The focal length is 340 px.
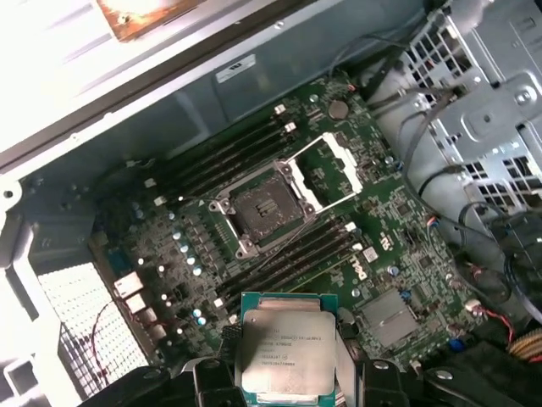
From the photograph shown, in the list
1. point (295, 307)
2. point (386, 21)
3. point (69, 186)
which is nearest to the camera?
point (295, 307)

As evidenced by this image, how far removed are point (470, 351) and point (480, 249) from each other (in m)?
0.10

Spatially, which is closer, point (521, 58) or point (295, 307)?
point (295, 307)

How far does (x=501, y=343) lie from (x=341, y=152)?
23.2 centimetres

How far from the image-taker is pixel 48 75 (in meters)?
0.37

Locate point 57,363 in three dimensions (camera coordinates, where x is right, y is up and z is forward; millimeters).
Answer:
(-121, -89, 189)

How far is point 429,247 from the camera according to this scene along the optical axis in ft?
1.14

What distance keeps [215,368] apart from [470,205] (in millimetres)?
321

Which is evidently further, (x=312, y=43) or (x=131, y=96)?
(x=312, y=43)

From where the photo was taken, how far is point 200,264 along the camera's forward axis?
34.0 centimetres

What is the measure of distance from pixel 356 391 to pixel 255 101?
10.60 inches

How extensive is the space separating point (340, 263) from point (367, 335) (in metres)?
0.08

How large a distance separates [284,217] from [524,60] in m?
0.24

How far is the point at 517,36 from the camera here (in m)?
0.27

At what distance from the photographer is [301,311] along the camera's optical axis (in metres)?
0.15

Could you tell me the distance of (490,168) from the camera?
0.32 meters

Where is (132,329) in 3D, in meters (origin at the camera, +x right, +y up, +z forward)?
(-0.124, -0.111, 0.302)

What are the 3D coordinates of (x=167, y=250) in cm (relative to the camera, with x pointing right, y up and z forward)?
(-10.4, -4.4, 34.1)

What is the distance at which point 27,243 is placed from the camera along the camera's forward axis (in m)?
0.21

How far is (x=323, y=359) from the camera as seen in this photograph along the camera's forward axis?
0.498 ft

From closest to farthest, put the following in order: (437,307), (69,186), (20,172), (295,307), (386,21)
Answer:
(295,307), (20,172), (69,186), (386,21), (437,307)

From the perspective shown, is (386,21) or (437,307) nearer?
(386,21)

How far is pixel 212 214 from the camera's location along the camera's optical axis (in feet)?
1.12
